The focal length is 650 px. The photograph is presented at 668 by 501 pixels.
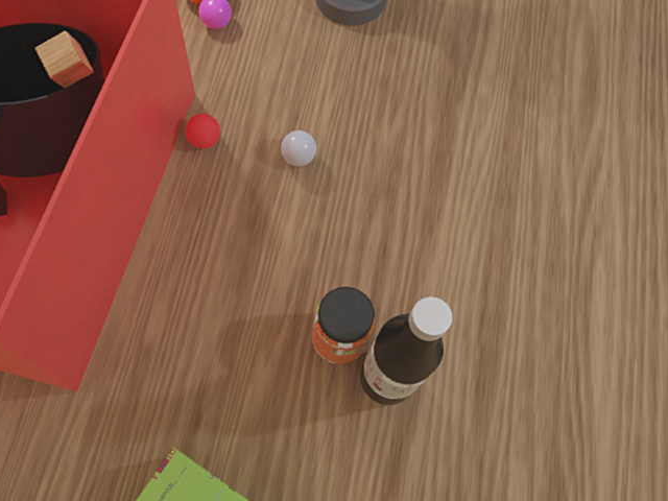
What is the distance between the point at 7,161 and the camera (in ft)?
2.21

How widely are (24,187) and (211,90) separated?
0.26 meters

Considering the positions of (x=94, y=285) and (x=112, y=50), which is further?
(x=112, y=50)

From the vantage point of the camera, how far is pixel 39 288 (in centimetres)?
53.3

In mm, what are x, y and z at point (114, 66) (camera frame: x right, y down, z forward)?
(-200, -168, 580)

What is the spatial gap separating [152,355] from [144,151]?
0.22 metres

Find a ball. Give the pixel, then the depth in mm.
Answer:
[299, 148], 769 mm

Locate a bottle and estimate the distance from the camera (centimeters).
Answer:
[406,352], 54.7 centimeters

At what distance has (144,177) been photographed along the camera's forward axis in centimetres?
72.4

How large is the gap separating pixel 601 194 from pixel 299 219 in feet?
1.23

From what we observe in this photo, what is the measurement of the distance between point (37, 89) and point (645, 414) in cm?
80.3

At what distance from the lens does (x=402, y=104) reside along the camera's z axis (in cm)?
85.1

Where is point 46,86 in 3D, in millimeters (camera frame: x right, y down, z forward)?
(-360, -206, 792)

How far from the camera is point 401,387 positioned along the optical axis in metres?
0.61

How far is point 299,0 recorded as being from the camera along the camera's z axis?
906mm

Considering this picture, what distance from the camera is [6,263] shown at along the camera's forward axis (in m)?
0.73

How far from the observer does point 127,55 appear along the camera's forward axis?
596 millimetres

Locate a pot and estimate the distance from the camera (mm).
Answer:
(14, 126), 643 mm
